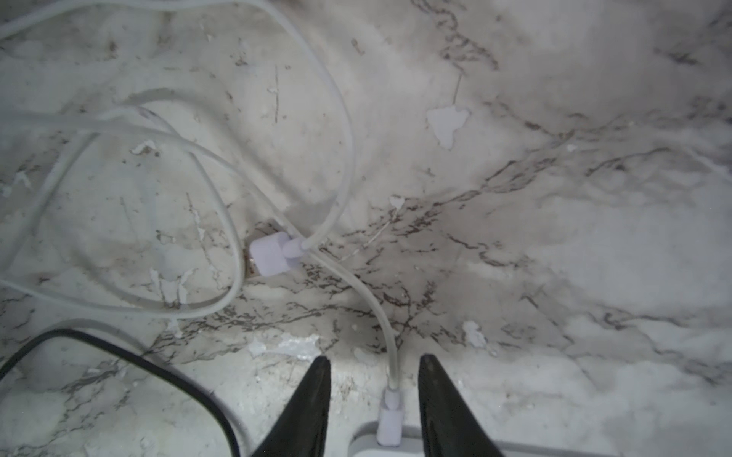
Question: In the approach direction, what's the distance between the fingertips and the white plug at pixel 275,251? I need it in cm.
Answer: About 2.6cm, forward only.

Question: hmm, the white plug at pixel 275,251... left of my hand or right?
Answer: Looks like left.

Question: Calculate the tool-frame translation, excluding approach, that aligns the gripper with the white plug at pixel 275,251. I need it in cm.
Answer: The gripper should go 3.8cm to the left and 3.3cm up.

